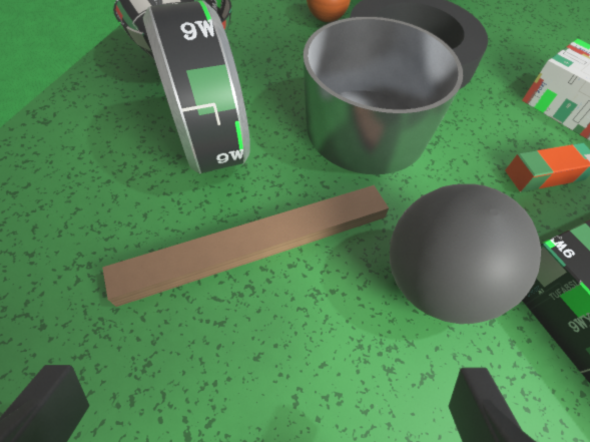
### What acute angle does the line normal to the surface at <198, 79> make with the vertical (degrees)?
48

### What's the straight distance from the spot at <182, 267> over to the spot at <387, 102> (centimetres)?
19.8

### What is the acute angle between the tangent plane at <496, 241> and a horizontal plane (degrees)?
23

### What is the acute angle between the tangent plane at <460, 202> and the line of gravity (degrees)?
67

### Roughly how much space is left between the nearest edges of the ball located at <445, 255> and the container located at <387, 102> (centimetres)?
4.7

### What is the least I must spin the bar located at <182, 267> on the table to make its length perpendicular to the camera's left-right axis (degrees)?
67

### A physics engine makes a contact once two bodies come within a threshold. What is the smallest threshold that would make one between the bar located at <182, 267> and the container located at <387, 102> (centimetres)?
1.7

